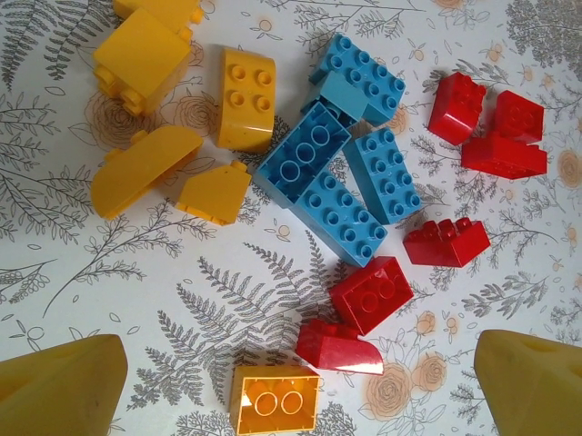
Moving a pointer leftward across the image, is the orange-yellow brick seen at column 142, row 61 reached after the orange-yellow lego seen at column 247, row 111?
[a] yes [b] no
[a] yes
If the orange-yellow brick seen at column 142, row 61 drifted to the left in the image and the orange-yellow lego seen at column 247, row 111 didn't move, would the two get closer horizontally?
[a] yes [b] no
[b] no
